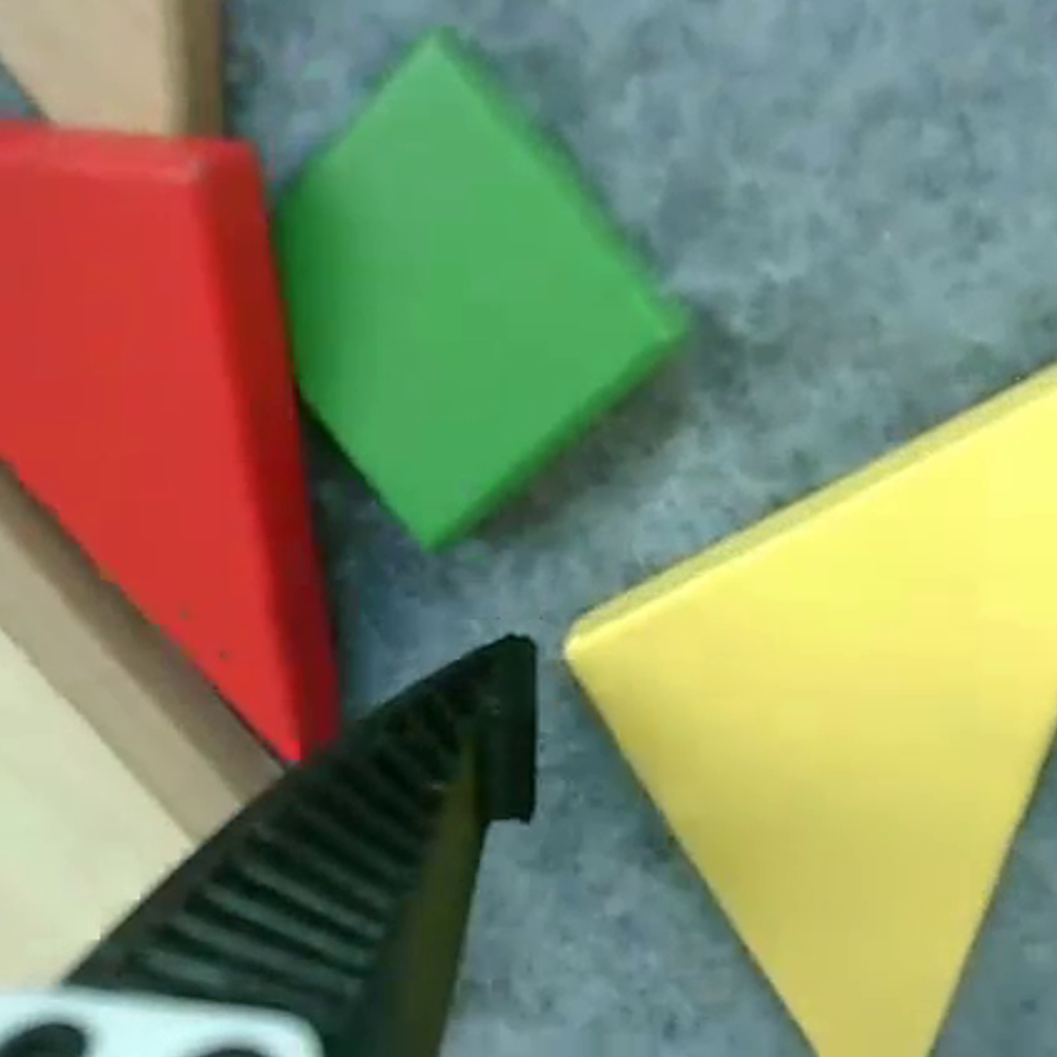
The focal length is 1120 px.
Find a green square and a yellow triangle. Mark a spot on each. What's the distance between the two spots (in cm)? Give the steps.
Green square: at (471, 308), depth: about 10.5 cm
Yellow triangle: at (833, 695), depth: about 10.9 cm
Offset across the image: about 5.1 cm
Depth offset = 10.9 - 10.5 = 0.4 cm
Straight-line distance = sqrt(offset across the image^2 + depth offset^2) = sqrt(5.1^2 + 0.4^2) = 5.1 cm
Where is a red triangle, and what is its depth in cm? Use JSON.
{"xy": [71, 278], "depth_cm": 10.6}
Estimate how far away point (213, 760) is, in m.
0.130
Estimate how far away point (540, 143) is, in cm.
10.4
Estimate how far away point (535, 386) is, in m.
0.106
